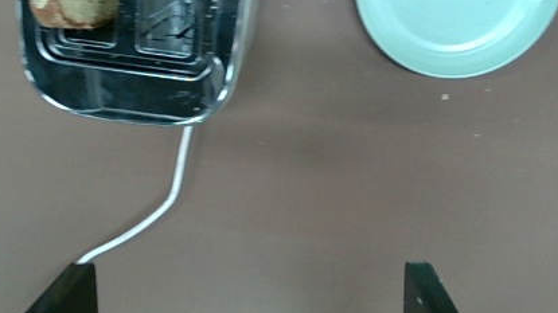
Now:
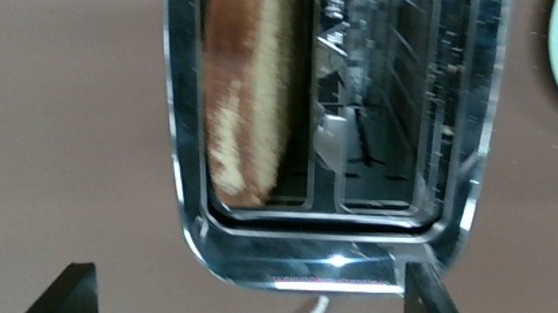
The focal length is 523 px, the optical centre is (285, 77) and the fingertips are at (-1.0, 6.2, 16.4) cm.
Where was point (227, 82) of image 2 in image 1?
out of view
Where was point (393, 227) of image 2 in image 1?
[175, 68]
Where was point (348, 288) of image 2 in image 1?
[143, 115]
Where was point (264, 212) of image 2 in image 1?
[80, 48]
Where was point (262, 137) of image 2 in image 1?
out of view
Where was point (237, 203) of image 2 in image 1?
[47, 20]
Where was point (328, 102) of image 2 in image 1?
out of view
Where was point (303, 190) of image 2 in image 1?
[111, 34]
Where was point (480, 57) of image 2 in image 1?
out of view
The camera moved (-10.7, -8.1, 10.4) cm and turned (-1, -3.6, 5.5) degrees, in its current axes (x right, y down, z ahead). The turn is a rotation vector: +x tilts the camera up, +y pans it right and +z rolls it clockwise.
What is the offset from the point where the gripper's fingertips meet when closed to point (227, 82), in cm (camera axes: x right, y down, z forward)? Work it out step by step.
Match in image 1: out of view, so can't triangulate
Depth ~ 18.8 cm
Right of the camera = (x - centre x) * depth / focal length = (227 - 285) * 18.8 / 523 = -2.1 cm
Down from the camera = (y - centre y) * depth / focal length = (82 - 77) * 18.8 / 523 = 0.2 cm
From the fingertips = (right, down, depth) - fingertips = (-2.1, 0.2, 18.8) - (-1.0, 6.2, 16.4) = (-1.1, -6.0, 2.4) cm
Between the fingers? no
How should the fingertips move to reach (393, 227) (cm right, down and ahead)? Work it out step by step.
Match in image 1: (175, 68)
Lens distortion: small
Corrected for the turn = (175, 68) rotated by (1, 3.6, -5.5) degrees = (208, 68)
Parallax in x = 208 - 393 = -185 px
Pixels from centre = 208 - 285 = -77 px
Depth = (focal length * move right - pixels from centre * move ahead) / parallax = (523 * (-10.7) - (-77) * 10.4) / (-185) = (-5596.1 - (-800.8)) / (-185) = -4795.3 / (-185) = 25.9 cm
Right of the camera = (x - centre x) * depth / focal length = (393 - 285) * 25.9 / 523 = 5.3 cm
Down from the camera = (y - centre y) * depth / focal length = (227 - 77) * 25.9 / 523 = 7.4 cm
From the fingertips = (right, down, depth) - fingertips = (5.3, 7.4, 25.9) - (-1.0, 6.2, 16.4) = (6.3, 1.2, 9.5) cm
Between the fingers? no
